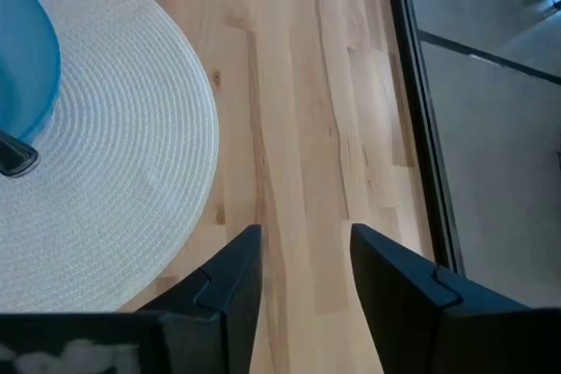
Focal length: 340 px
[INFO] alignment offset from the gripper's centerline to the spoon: left by 166mm, up by 4mm
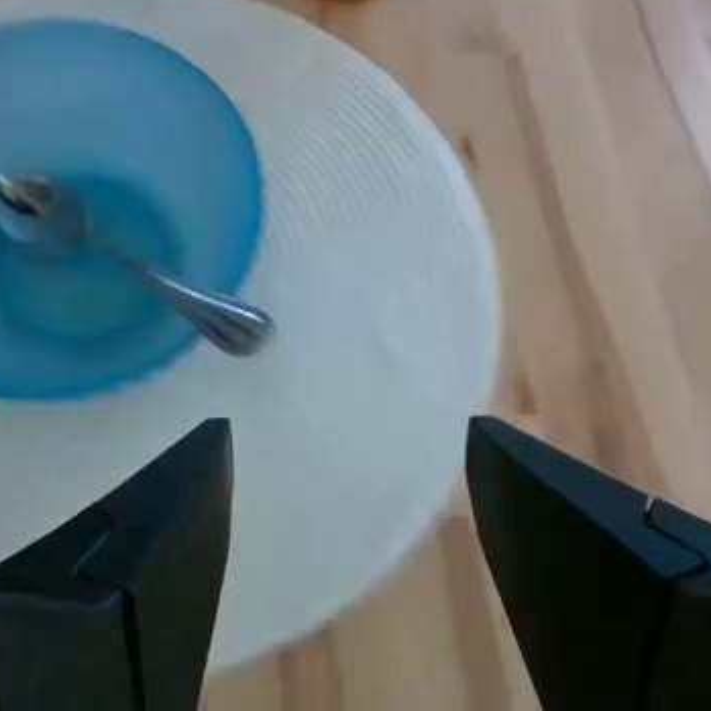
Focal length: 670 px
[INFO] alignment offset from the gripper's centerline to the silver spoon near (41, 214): left by 132mm, up by 2mm
